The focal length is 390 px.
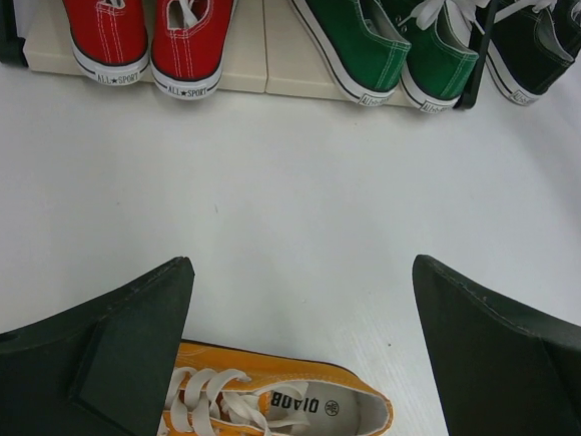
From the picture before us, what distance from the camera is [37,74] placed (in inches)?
15.13

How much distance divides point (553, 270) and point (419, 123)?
22.3 cm

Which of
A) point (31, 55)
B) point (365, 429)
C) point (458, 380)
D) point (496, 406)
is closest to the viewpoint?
point (496, 406)

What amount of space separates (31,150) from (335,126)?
0.299 m

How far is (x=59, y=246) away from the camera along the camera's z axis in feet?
1.070

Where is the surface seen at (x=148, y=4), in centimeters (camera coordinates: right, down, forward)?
(-13.5, -20.3, 37.2)

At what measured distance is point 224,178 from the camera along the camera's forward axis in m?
0.383

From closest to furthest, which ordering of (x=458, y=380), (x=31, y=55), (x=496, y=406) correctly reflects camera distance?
(x=496, y=406)
(x=458, y=380)
(x=31, y=55)

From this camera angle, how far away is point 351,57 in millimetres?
397

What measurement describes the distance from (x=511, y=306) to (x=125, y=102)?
1.302 feet

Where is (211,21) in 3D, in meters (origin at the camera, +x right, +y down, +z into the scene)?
(-0.069, -0.174, 0.345)

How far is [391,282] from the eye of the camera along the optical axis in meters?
0.376

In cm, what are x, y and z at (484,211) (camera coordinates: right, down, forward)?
(21.9, -0.7, 43.5)

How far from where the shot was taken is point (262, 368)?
278 millimetres

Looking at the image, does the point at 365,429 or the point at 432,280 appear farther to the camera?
the point at 365,429

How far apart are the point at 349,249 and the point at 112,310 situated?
30.5cm

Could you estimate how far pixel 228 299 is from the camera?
0.338m

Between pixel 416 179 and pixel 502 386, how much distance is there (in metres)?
0.372

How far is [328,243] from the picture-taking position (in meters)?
0.379

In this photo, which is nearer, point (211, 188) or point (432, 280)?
point (432, 280)

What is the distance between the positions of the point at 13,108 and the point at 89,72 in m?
0.086

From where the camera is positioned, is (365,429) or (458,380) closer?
(458,380)

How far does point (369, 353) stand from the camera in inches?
13.59
